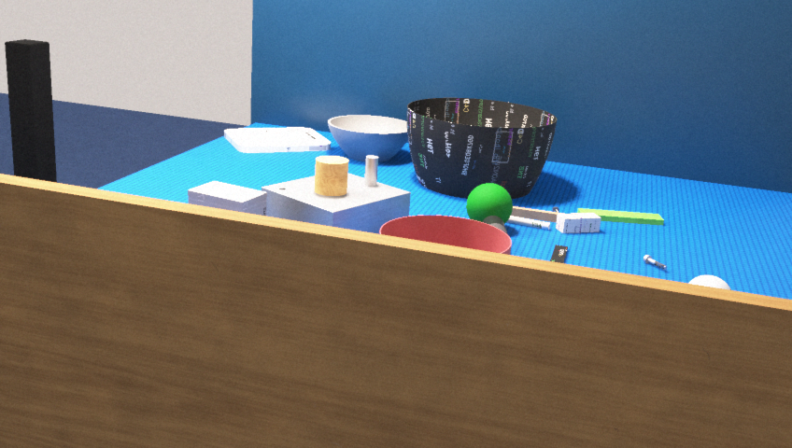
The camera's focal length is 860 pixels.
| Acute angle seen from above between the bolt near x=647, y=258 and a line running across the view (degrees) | 61 |
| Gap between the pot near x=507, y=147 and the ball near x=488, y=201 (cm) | 9.3 |
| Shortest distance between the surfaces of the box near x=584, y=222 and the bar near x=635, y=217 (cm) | 3.6 |
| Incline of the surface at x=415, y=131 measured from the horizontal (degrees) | 84 |
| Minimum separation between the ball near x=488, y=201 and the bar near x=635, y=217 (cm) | 13.8 |
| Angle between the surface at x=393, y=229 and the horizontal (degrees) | 88 |
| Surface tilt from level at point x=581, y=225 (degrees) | 90 |
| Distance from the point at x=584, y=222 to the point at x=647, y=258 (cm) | 13.2 |
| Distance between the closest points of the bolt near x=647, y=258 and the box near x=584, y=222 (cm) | 12.3 |
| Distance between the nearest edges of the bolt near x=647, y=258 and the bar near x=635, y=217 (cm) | 17.3 |
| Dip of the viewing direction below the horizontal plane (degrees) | 18 |
